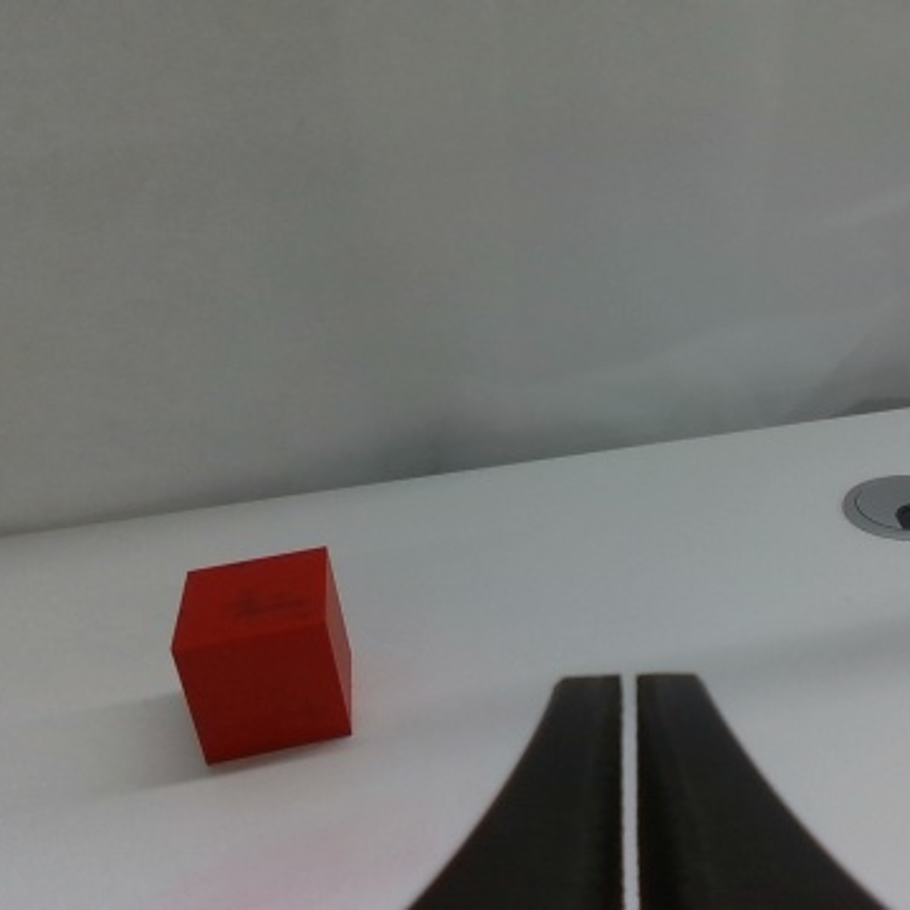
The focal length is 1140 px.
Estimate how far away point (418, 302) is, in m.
0.560
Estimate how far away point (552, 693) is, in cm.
41.6
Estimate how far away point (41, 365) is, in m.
0.543
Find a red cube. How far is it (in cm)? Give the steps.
Location: (256, 645)
Endpoints: (242, 562), (280, 745)
Size in pixels = √((280 − 242)² + (745 − 562)²) = 187 px
Actual size ≈ 6.6 cm
Distance = focal length × actual size ÷ size in pixels = 1140 × 6.6 ÷ 187 = 40.2 cm
